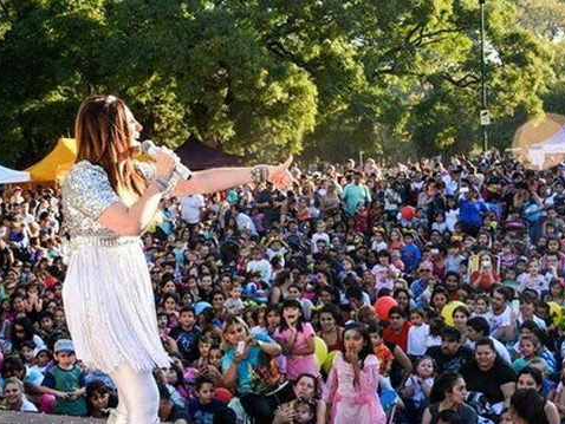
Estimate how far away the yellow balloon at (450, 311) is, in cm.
785.2
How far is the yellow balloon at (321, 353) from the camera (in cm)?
695.3
